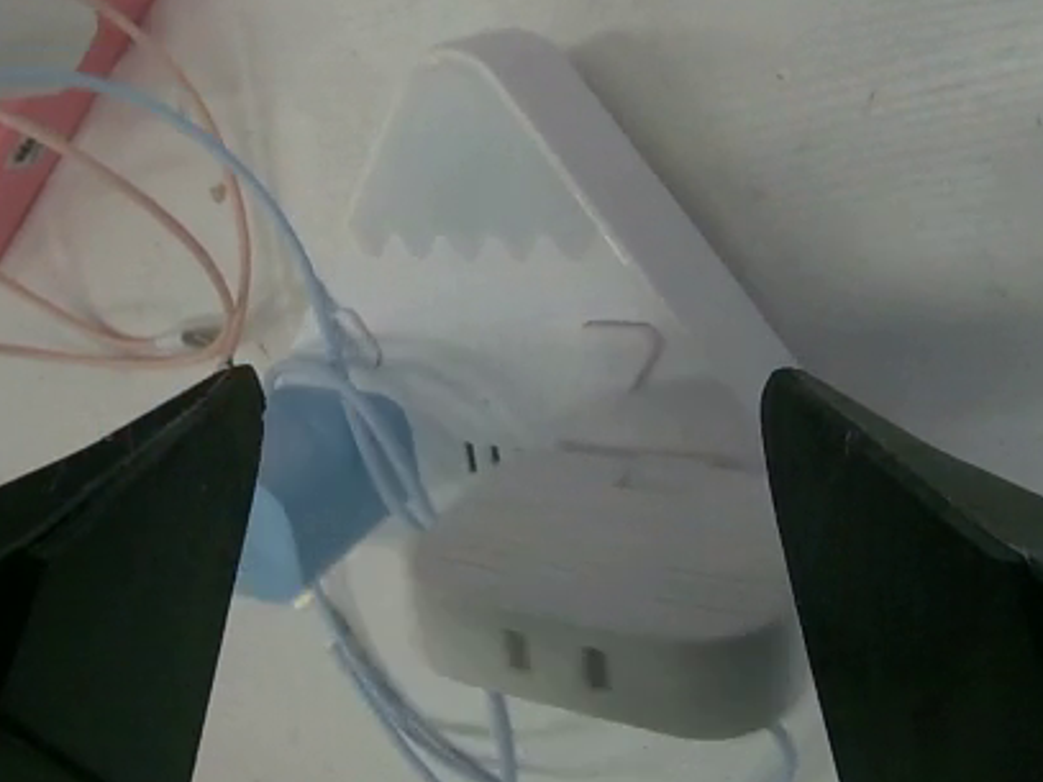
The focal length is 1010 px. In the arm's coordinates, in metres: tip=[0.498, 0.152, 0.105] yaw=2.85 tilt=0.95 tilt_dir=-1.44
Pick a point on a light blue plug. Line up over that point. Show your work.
Light blue plug: at (313, 511)
Going straight down, the gripper lands at: (639, 359)
Offset right in the image ≈ -0.061 m
Offset up in the image ≈ -0.032 m
Image right, in the arm's axes = (cos(yaw), sin(yaw)) = (cos(2.85), sin(2.85)) = (-0.958, 0.287)
Image up, in the arm's axes = (-sin(yaw), cos(yaw)) = (-0.287, -0.958)
Move = offset right × image right + offset up × image up = -0.061 × (-0.958, 0.287) + (-0.032) × (-0.287, -0.958) = (0.068, 0.013) m
Target = tip + move = (0.498, 0.152) + (0.068, 0.013) = (0.566, 0.165) m
Distance to move = √(0.068² + 0.013²) = 0.069 m
Lined up already (within 0.02 m)? 0.069 ≥ 0.02, so no
